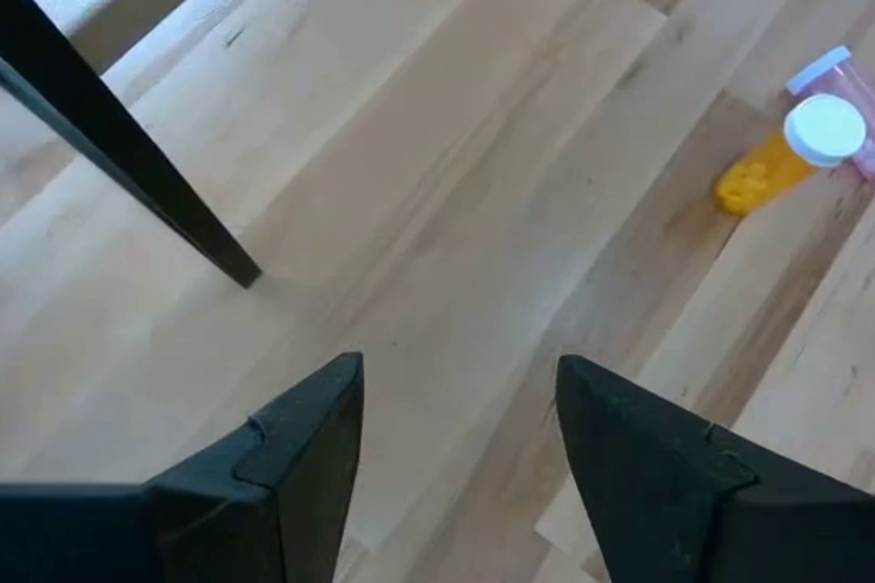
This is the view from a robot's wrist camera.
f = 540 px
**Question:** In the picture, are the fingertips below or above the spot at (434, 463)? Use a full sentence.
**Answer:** The fingertips appear above the spot at (434, 463) in the picture.

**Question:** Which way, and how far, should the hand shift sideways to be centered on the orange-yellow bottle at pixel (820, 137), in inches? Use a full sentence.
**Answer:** The side-to-side move that centers the gripper on the orange-yellow bottle at pixel (820, 137) is 5.5 inches to the right.

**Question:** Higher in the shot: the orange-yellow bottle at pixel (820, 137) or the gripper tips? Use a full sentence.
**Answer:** In the shot, the orange-yellow bottle at pixel (820, 137) appears higher than the gripper tips.

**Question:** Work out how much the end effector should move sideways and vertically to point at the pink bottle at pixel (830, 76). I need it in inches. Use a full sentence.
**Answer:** Getting the TCP in line with the pink bottle at pixel (830, 76) takes 7.3 inches to the right and 2.5 inches up.

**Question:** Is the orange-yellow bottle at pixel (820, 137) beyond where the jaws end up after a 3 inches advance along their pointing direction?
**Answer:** yes

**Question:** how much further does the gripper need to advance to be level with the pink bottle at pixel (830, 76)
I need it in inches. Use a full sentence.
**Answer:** Projected onto the approach axis, the distance from the fingertips to the pink bottle at pixel (830, 76) comes to 7.1 inches.

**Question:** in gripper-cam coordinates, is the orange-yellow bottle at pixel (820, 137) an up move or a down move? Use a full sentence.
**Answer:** In the camera picture, the vertical way to aim at the orange-yellow bottle at pixel (820, 137) is up.

